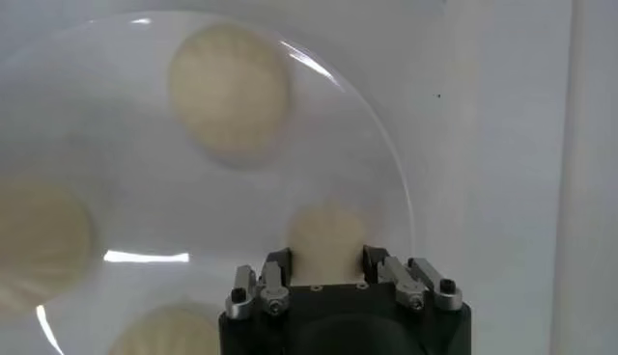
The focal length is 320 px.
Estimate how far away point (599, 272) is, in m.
0.310
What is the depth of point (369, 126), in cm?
25.6
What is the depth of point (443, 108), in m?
0.291
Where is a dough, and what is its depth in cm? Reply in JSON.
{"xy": [228, 74], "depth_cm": 21.8}
